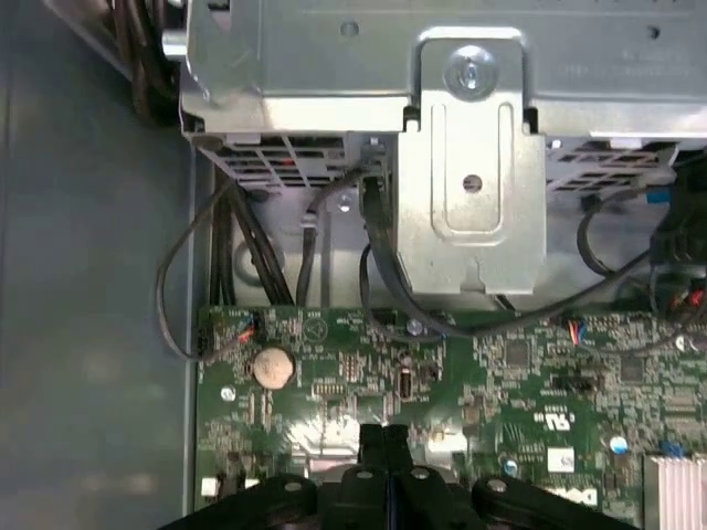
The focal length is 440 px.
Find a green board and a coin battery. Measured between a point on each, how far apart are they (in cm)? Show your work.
Green board: pixel (508, 364), depth ≈ 22.0 cm
Coin battery: pixel (272, 367), depth ≈ 21.6 cm
Gap in the image plane ≈ 11.8 cm
Depth gap = 22.0 − 21.6 = 0.4 cm
Straight-line distance = √(gap in the image plane² + depth gap²) = √(11.8² + 0.4²) = 11.8 cm
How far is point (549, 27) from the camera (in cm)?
14.3
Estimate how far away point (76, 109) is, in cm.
12.8
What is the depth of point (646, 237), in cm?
23.5
